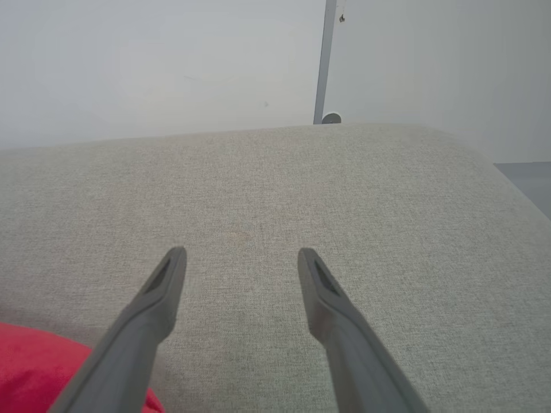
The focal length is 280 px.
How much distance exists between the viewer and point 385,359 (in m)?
0.066

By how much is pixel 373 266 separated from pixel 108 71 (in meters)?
0.536

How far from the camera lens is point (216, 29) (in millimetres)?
469

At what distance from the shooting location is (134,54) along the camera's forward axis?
18.46 inches

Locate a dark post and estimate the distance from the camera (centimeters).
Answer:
[322,57], 54.1 centimeters

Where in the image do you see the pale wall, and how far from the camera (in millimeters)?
(101,69), 475 millimeters

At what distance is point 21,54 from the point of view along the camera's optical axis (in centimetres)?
43.4

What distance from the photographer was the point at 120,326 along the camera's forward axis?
0.222 ft

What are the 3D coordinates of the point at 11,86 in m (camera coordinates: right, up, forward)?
(-0.491, 0.225, 0.463)

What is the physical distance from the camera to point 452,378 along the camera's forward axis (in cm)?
17.8

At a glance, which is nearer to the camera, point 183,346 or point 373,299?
point 183,346

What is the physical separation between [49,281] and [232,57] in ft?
1.492

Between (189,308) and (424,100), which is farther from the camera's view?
(424,100)

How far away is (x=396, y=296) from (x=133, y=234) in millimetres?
213

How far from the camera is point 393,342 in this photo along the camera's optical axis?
0.622 ft

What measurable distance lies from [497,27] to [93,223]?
78.4 centimetres

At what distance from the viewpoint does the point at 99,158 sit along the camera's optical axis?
33.3 centimetres

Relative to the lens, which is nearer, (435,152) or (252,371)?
(252,371)

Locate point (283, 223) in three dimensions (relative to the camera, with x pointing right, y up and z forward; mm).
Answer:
(7, -15, 254)
